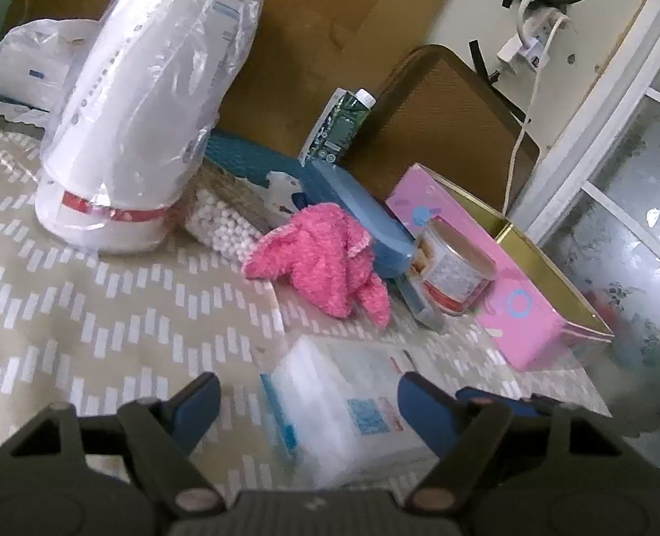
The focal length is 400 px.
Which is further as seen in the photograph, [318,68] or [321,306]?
[318,68]

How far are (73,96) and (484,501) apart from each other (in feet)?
0.669

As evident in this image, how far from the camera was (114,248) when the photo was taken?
0.567ft

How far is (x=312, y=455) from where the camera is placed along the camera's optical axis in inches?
5.52

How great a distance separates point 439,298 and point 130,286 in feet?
0.856

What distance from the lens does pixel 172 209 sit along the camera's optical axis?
199mm

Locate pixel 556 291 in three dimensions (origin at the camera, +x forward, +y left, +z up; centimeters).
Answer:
(59.5, -38.0, -3.6)

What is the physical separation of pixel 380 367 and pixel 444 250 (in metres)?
0.193

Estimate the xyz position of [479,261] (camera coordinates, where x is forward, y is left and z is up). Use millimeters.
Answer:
(352, -138, 7)

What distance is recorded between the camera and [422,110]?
1.837ft

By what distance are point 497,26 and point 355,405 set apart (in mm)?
641

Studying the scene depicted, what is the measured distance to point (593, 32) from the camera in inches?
22.15

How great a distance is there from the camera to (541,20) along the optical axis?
1.573 feet

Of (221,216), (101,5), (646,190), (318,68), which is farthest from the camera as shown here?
(646,190)

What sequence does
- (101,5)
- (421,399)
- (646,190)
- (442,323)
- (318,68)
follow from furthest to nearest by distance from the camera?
1. (646,190)
2. (318,68)
3. (101,5)
4. (442,323)
5. (421,399)

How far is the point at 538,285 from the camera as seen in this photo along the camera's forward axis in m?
0.623

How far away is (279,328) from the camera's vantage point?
207 mm

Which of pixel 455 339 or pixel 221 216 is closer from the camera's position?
pixel 221 216

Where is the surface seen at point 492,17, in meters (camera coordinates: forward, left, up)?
(0.508, -0.262, 0.402)

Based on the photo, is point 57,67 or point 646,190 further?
point 646,190

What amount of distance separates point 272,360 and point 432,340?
15.0 centimetres

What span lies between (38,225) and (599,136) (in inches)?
35.49

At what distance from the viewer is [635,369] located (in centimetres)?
52.8
